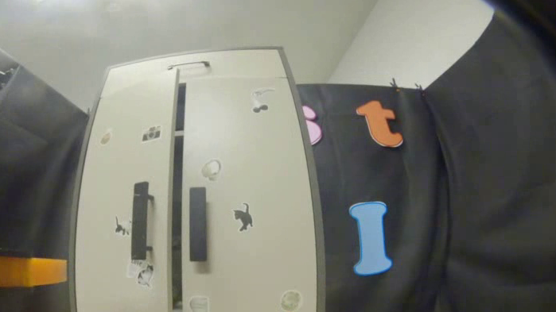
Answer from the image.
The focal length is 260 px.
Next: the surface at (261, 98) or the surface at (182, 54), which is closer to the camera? The surface at (261, 98).
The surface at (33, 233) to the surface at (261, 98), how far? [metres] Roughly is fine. 0.88 m.
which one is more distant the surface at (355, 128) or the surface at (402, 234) The surface at (355, 128).
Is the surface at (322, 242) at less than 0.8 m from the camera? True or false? True.
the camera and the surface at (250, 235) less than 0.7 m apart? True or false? True.
